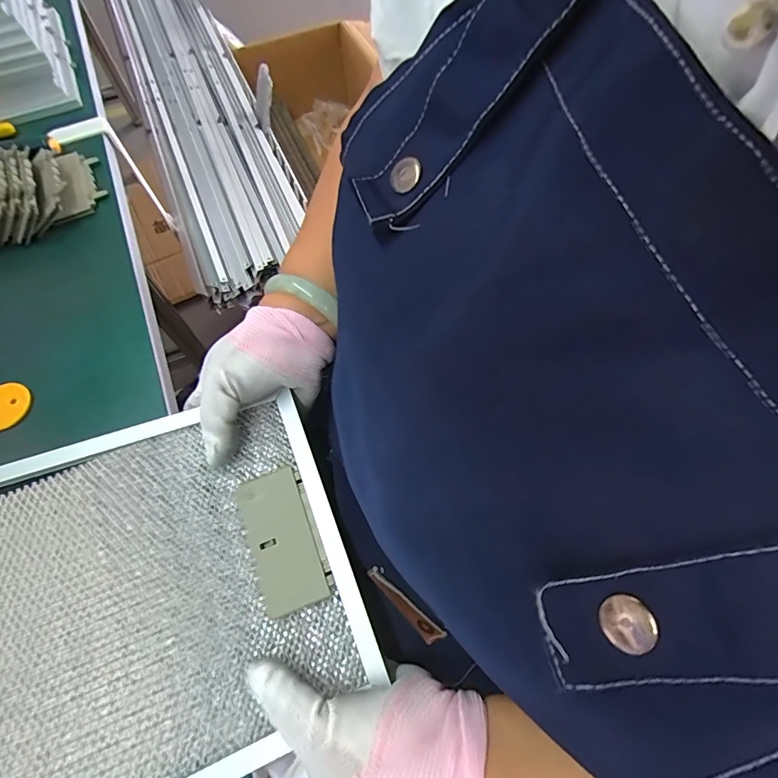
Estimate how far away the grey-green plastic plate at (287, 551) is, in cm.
28.2
